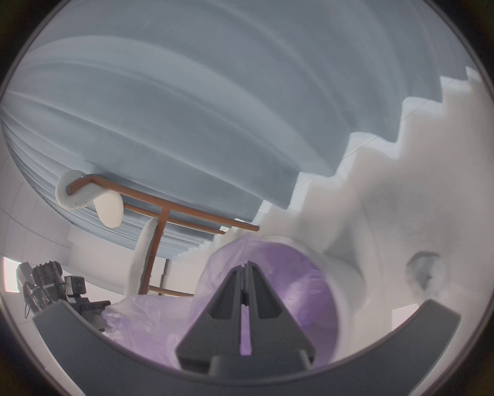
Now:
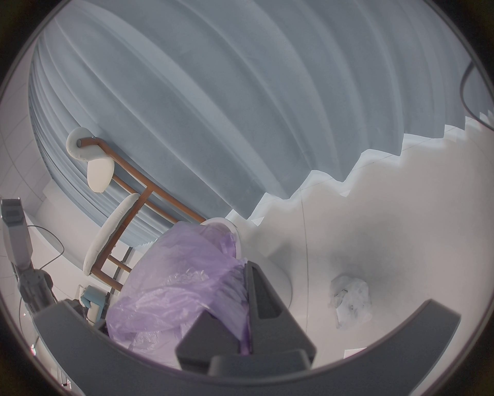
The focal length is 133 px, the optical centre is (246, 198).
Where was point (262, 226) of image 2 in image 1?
[307, 212]
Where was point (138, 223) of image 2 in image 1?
[167, 239]
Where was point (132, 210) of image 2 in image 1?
[156, 237]
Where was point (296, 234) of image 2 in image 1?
[353, 216]
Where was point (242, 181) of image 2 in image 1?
[272, 167]
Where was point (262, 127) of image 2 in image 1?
[287, 90]
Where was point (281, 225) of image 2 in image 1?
[331, 207]
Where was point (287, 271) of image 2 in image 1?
[354, 262]
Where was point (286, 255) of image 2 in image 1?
[348, 243]
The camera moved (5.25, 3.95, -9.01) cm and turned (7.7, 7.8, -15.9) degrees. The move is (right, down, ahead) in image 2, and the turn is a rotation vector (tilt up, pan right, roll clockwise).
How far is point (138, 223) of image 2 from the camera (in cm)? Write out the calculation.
Same point in image 1: (167, 239)
Lens distortion: too large to triangulate
Estimated depth ~ 81.8 cm
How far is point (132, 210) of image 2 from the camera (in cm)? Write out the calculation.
Same point in image 1: (156, 237)
Lens distortion: too large to triangulate
Estimated depth ~ 44.1 cm
